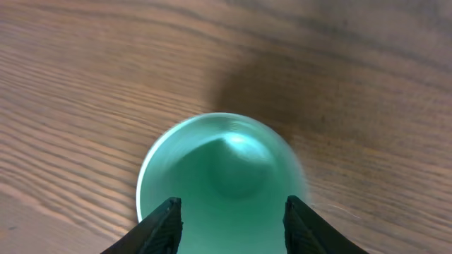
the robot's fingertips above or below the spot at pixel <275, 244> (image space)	above
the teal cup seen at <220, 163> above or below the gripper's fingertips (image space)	above
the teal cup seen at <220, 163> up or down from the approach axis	down
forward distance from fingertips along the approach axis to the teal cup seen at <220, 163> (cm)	7
